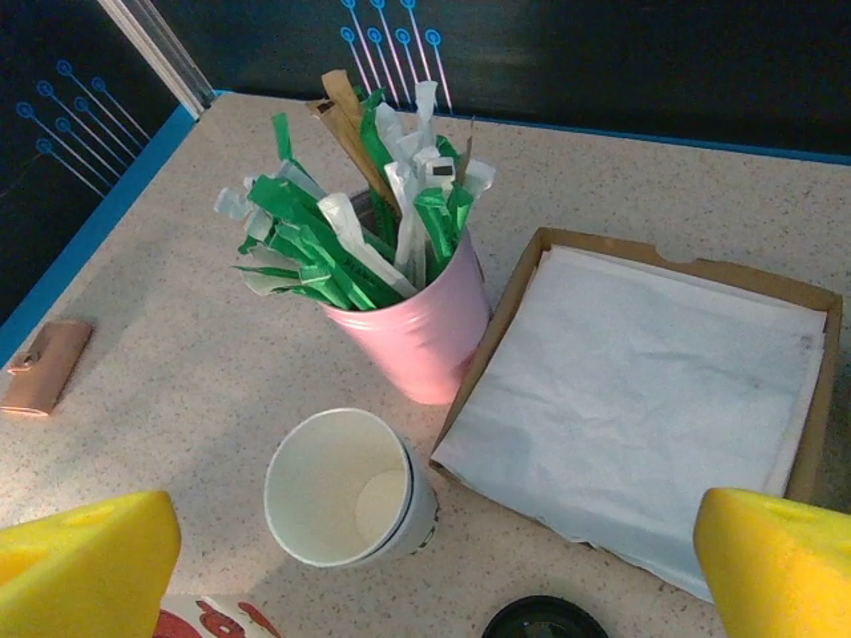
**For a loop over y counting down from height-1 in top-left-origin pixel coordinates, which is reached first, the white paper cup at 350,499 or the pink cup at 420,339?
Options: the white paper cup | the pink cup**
the white paper cup

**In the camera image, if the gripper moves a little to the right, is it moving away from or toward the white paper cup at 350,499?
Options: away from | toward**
away from

